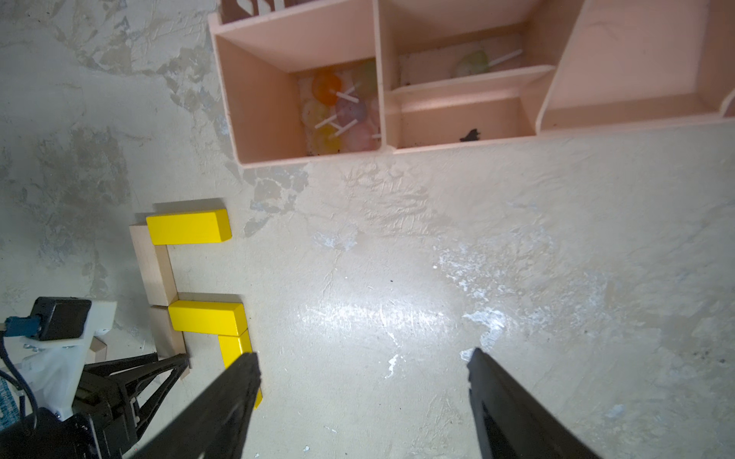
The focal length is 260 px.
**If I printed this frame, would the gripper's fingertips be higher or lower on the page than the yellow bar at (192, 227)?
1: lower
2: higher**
1

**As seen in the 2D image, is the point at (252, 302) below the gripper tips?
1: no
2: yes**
1

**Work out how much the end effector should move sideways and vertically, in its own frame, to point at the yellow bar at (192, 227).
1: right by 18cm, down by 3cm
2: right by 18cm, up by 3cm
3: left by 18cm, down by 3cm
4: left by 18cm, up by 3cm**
3

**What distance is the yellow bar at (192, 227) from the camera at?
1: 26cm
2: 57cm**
1

